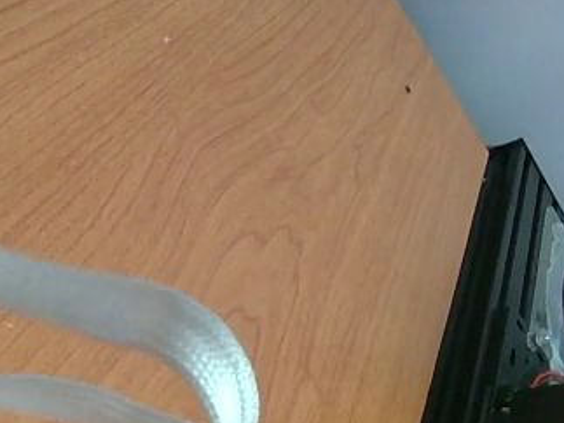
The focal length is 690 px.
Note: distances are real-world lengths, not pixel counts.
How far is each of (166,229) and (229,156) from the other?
0.213 ft

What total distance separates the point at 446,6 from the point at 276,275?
0.379 meters

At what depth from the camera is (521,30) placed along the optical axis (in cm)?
61.5

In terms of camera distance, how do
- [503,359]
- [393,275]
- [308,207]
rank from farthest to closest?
[503,359] → [393,275] → [308,207]

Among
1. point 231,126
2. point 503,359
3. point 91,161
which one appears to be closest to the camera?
point 91,161

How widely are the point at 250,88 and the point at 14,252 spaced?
181 millimetres

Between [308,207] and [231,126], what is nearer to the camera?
[231,126]

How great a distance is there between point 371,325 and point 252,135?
0.126 metres

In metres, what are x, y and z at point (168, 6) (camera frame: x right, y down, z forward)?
(-0.056, -0.101, 0.340)

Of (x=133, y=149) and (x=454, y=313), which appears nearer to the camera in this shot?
(x=133, y=149)

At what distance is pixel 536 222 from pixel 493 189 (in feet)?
0.202

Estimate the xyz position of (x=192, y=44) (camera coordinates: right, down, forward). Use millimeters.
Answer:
(-45, -83, 345)

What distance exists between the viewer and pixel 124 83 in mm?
298

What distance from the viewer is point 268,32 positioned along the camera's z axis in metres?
0.402

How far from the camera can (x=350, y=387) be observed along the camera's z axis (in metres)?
0.356

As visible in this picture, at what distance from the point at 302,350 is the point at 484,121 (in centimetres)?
41.2

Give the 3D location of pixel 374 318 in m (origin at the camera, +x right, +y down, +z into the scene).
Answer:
(0.052, 0.062, 0.395)

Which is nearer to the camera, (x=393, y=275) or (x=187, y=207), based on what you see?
(x=187, y=207)

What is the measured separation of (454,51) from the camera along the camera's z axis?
64.2 centimetres

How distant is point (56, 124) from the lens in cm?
26.1

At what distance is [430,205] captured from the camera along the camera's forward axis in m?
0.496

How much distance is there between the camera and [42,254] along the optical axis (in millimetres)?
237

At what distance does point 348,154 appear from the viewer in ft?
1.411
